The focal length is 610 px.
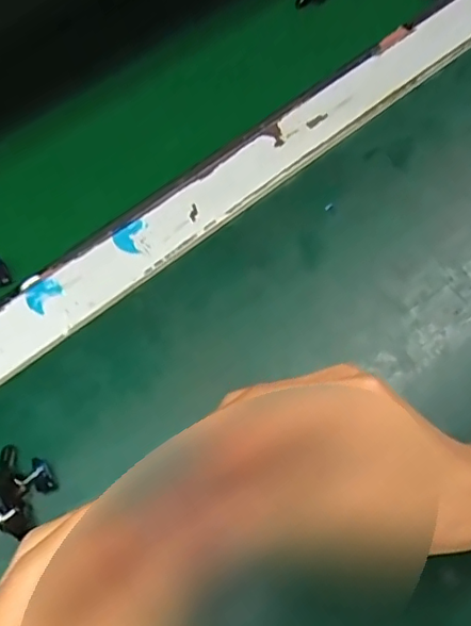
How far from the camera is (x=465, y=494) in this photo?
246 millimetres

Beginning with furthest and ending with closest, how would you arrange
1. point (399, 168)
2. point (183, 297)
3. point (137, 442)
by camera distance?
point (399, 168) → point (183, 297) → point (137, 442)

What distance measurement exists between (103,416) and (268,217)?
6.57 inches

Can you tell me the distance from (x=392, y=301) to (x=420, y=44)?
0.747 ft

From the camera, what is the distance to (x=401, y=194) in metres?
0.411

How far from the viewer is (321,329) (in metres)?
0.367

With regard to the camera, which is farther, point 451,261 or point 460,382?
point 451,261

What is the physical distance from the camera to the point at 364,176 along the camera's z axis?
41.9 centimetres

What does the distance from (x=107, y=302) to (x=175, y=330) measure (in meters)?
0.047

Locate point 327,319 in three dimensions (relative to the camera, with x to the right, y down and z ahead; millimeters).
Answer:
(56, 4, 371)

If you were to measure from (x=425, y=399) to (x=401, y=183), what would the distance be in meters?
0.152

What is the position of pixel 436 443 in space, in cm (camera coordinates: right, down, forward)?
(8.2, 5.3, 24.8)

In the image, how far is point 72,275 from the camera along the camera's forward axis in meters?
0.385

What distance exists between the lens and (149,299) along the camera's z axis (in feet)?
1.230

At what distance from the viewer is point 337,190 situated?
413 mm

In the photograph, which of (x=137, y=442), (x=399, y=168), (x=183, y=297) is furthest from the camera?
(x=399, y=168)

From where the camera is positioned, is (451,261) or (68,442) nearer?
(68,442)

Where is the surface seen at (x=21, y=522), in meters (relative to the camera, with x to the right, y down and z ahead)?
(-0.109, 0.107, 0.312)

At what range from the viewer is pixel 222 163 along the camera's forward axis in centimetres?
42.0

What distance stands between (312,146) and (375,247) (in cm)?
8.7

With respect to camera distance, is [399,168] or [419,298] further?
[399,168]

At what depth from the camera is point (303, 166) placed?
42.1 cm

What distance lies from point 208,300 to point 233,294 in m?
0.016
